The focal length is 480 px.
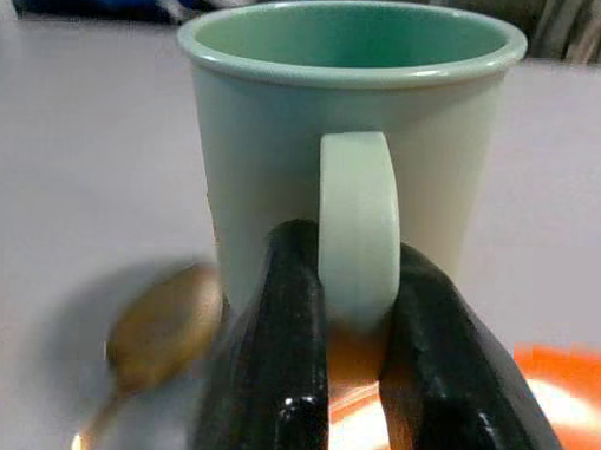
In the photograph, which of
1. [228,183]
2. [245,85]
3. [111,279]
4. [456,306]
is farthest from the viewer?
[111,279]

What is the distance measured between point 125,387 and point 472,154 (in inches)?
5.65

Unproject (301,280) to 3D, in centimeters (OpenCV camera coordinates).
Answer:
(0.0, 0.8, 7.1)

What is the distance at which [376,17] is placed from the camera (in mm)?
167

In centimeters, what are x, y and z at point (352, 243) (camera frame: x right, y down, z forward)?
(0.8, 0.3, 7.1)

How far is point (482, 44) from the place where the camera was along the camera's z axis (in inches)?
5.56

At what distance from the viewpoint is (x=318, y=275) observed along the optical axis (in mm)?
72

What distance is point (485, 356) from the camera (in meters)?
0.063

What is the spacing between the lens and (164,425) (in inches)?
6.63

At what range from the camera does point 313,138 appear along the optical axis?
10.1 cm

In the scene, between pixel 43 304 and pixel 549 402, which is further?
pixel 43 304

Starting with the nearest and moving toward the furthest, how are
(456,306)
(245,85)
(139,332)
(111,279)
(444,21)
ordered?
(456,306) < (245,85) < (444,21) < (139,332) < (111,279)

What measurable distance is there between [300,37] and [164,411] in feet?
0.465

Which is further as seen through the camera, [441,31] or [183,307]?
[183,307]

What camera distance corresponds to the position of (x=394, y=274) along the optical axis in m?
0.071

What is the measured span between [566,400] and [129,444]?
14.9 cm

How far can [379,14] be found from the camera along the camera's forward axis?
0.167m

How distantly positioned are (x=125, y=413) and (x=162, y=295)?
5.0 centimetres

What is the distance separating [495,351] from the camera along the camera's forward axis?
0.064m

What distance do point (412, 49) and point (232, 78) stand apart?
86 mm

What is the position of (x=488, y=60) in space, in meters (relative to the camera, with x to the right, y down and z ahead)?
(0.041, -0.036, 0.105)

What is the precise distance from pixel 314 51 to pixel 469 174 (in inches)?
3.14

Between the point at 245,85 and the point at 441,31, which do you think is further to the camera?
the point at 441,31
